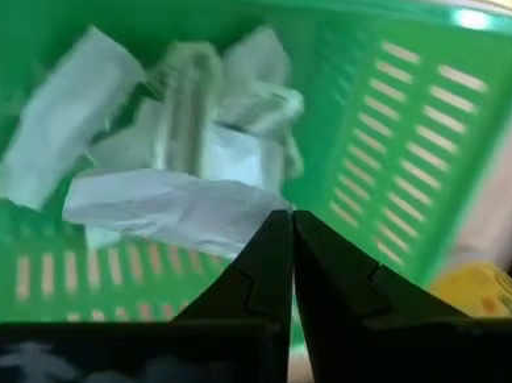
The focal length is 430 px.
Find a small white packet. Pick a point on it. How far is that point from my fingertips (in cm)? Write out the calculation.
Where the fingertips would meet: pixel (301, 234), depth ≈ 10.9 cm
Small white packet: pixel (96, 75), depth ≈ 12.2 cm
Forward = object depth - fingertip depth = 12.2 - 10.9 = 1.3 cm
Right of the fingertips ≈ -5.7 cm
Down from the fingertips ≈ -4.3 cm
Distance = √(forward² + right² + down²) = √(1.3² + (-5.7)² + (-4.3)²) = 7.3 cm
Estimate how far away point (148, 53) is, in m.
0.13
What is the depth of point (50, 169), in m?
0.13
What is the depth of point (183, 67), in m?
0.13
